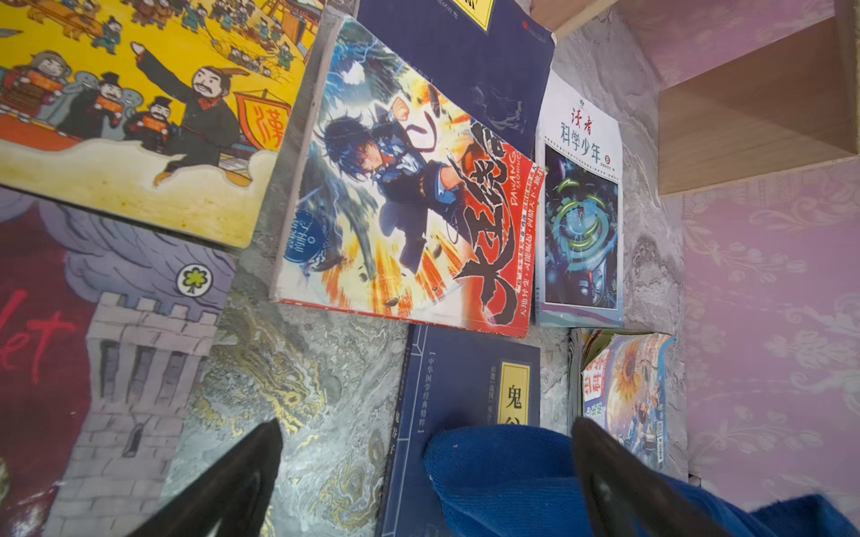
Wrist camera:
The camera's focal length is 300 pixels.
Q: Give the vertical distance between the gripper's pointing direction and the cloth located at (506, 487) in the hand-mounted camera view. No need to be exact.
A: Jog 8 cm down.
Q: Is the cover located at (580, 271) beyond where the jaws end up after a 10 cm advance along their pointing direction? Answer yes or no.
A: yes
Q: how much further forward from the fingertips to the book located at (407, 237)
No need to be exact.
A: About 12 cm.
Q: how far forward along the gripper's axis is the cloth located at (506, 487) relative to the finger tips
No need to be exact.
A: Looks like 3 cm.
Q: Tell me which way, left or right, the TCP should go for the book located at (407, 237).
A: It's left for the book located at (407, 237).
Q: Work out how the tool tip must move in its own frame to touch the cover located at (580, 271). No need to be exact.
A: It's 18 cm right, 7 cm down and 24 cm forward.
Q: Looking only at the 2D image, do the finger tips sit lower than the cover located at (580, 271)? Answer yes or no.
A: Yes.
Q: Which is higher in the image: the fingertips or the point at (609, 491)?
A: In the image, the fingertips appear higher than the point at (609, 491).
